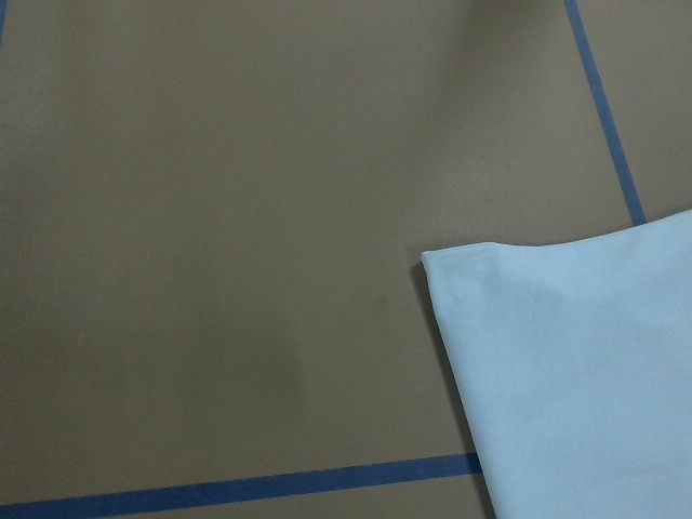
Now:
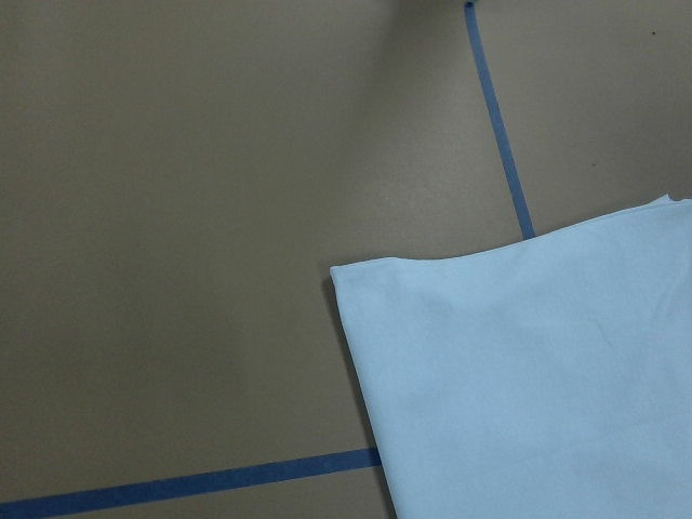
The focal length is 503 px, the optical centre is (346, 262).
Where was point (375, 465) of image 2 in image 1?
[474, 473]
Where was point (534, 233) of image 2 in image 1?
[645, 218]
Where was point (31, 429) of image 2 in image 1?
[108, 419]
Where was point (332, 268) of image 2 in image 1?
[424, 253]
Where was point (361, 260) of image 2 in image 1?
[454, 245]
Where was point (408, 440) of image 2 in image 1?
[512, 447]
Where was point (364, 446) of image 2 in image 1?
[462, 451]
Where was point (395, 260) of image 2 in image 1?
[494, 245]
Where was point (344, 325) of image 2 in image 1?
[437, 317]
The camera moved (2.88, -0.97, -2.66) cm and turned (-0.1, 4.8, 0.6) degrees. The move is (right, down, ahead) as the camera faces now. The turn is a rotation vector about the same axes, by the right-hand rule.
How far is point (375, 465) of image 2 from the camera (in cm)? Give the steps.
Match in image 1: (474, 473)
Lens distortion: small
With the camera's turn undone = (474, 473) rotated by (0.1, -4.8, -0.6) degrees = (432, 467)
Parallax in x = 432 - 375 = 57 px
Pixels from centre = 432 - 346 = 86 px
Depth = (focal length * move right - pixels from centre * move ahead) / parallax = (503 * 2.88 - 86 * (-2.66)) / 57 = (1448.64 - (-228.76)) / 57 = 1677.4 / 57 = 29.4 cm
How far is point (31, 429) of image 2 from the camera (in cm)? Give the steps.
Match in image 1: (108, 419)
Lens distortion: small
With the camera's turn undone = (108, 419) rotated by (0.1, -4.8, -0.6) degrees = (56, 428)
Parallax in x = 56 - 31 = 25 px
Pixels from centre = 56 - 346 = -290 px
Depth = (focal length * move right - pixels from centre * move ahead) / parallax = (503 * 2.88 - (-290) * (-2.66)) / 25 = (1448.64 - 771.4) / 25 = 677.24 / 25 = 27.1 cm
